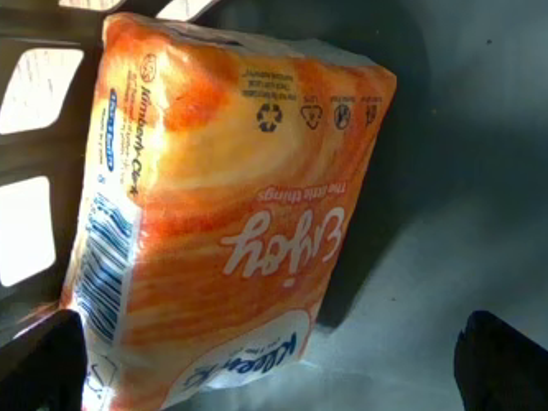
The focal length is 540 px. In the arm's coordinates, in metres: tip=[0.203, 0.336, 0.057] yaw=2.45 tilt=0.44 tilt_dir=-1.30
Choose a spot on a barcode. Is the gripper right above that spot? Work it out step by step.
Barcode: at (109, 247)
Spot straight below the gripper: (279, 319)
Offset right in the picture ≈ -0.025 m
Offset up in the picture ≈ 0.017 m
Picture right, in the arm's axes = (cos(yaw), sin(yaw)) = (cos(2.45), sin(2.45)) = (-0.770, 0.638)
Picture up, in the arm's axes = (-sin(yaw), cos(yaw)) = (-0.638, -0.770)
Move = offset right * picture right + offset up * picture up = -0.025 * (-0.770, 0.638) + 0.017 * (-0.638, -0.770) = (0.008, -0.029) m
New position = tip + move = (0.203, 0.336) + (0.008, -0.029) = (0.211, 0.307) m
Length of the move = sqrt(0.008^2 + (-0.029)^2) = 0.030 m
Lined up (within 0.02 m)? 0.030 >= 0.02, so no
